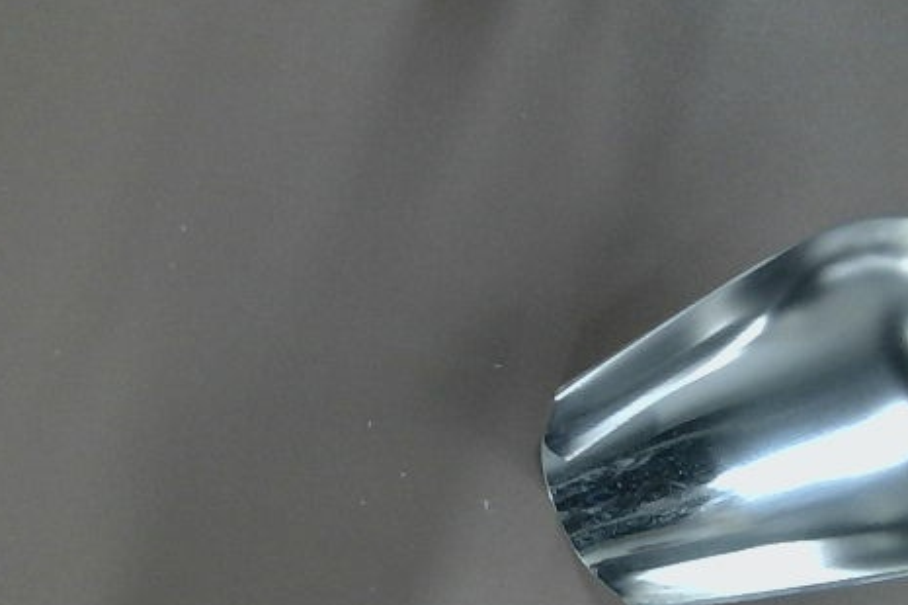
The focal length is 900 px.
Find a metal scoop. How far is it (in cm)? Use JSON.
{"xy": [862, 412], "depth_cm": 26.2}
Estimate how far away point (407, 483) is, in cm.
28.1
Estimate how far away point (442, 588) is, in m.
0.281
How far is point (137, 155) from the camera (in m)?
0.278
